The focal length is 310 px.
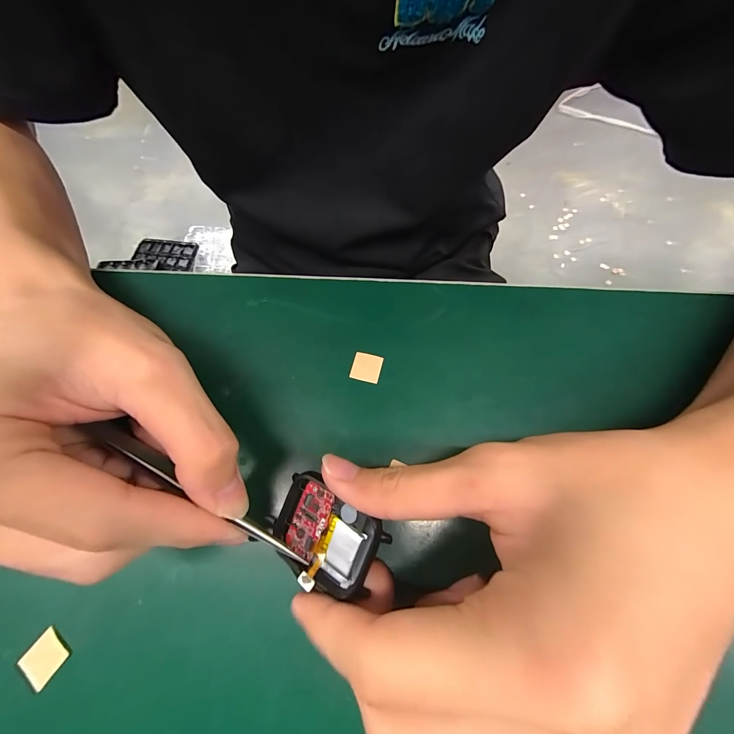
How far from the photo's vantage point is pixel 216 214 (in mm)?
1176

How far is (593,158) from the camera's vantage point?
1.223 m

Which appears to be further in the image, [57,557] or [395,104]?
[395,104]

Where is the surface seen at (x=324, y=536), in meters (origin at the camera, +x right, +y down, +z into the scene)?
(-0.018, 0.069, 0.128)

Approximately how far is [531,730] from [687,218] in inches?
66.51

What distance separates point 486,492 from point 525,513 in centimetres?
1.2

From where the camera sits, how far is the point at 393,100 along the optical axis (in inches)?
9.91

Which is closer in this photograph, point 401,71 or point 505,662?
point 505,662

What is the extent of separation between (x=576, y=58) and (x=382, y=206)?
17.8 centimetres

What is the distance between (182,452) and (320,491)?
0.055 m

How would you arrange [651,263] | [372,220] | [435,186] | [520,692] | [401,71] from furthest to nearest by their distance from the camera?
1. [651,263]
2. [372,220]
3. [435,186]
4. [401,71]
5. [520,692]

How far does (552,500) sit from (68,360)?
16.2 centimetres

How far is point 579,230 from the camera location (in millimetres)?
1142

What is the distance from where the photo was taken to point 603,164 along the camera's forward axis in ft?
3.968

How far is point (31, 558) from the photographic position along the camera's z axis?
0.098 metres

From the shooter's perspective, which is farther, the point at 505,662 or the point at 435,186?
the point at 435,186

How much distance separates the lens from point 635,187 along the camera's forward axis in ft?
3.800

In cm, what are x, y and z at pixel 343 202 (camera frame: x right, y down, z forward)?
(-2.5, -17.1, 32.7)

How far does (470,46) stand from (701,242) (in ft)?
4.688

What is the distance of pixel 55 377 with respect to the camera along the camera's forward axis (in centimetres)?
10.4

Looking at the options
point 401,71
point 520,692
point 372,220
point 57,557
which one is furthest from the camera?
point 372,220

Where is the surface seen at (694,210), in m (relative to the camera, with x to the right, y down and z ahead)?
(1.233, -0.589, 1.180)

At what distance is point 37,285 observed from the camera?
134 mm
